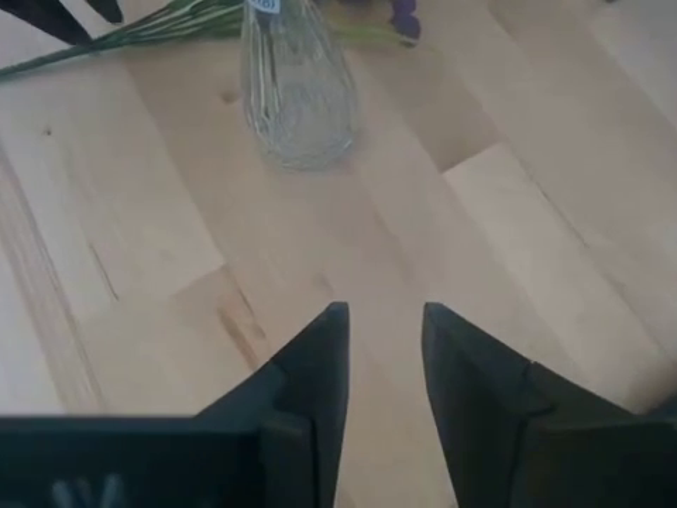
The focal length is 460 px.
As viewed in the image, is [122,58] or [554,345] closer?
[554,345]

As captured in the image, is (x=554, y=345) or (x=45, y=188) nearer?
(x=554, y=345)

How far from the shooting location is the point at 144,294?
0.890 feet

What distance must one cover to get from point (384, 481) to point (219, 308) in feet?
0.436

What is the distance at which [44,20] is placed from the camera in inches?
10.43

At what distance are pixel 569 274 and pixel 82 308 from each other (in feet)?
0.948

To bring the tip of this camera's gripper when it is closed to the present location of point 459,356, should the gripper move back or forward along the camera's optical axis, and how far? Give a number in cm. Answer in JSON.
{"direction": "back", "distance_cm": 3.0}

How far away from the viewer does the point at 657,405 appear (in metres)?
0.237

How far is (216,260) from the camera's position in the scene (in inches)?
10.79

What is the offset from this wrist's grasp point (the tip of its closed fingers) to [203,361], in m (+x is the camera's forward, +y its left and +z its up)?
(0.151, 0.089, -0.043)

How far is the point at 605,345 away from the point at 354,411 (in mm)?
146

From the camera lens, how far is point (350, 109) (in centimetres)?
29.1

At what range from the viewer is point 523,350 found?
252mm

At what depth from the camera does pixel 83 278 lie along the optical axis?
0.276 meters

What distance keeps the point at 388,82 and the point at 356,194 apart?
82 mm

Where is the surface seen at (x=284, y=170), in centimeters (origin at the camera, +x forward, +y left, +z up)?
(28.6, 3.4, 5.3)

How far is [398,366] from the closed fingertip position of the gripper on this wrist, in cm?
15.3

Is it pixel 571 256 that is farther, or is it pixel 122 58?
pixel 122 58

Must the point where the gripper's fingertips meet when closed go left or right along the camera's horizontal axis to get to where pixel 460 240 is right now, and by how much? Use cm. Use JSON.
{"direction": "right", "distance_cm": 6.1}

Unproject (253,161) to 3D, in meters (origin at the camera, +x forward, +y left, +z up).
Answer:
(0.289, 0.054, 0.059)

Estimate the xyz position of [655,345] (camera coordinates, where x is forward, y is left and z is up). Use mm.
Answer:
(249, -178, -51)

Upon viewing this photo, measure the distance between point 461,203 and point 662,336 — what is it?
0.135m

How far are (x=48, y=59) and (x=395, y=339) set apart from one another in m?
0.304

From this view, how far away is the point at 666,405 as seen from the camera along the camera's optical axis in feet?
0.748

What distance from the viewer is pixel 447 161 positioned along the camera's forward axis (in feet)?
0.926
